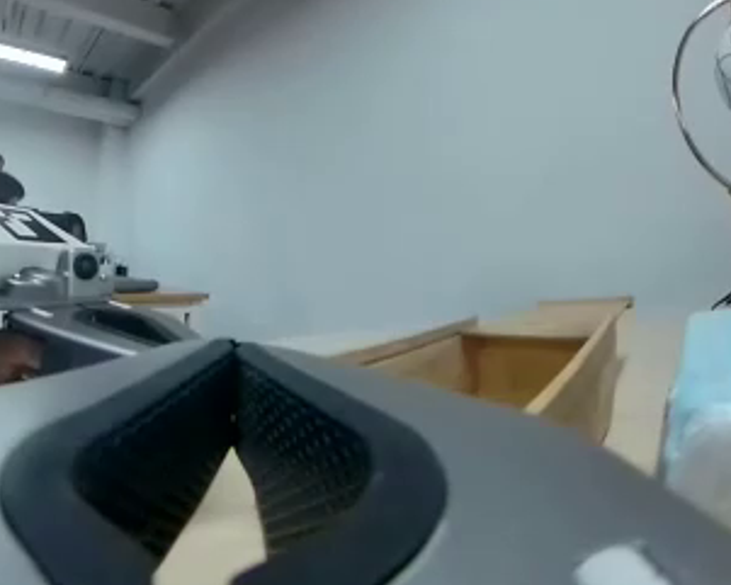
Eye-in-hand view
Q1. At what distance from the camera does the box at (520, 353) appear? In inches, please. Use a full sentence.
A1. In camera coordinates, the box at (520, 353) has a depth of 12.2 in.

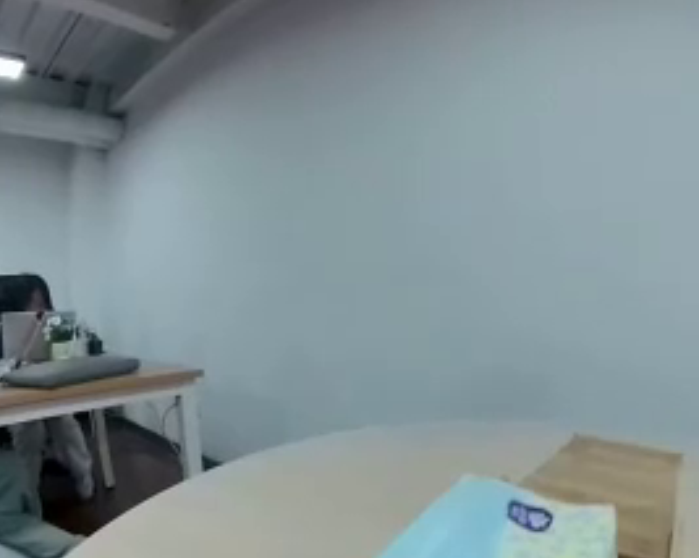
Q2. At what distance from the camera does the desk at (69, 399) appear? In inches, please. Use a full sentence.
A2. In camera coordinates, the desk at (69, 399) has a depth of 36.5 in.

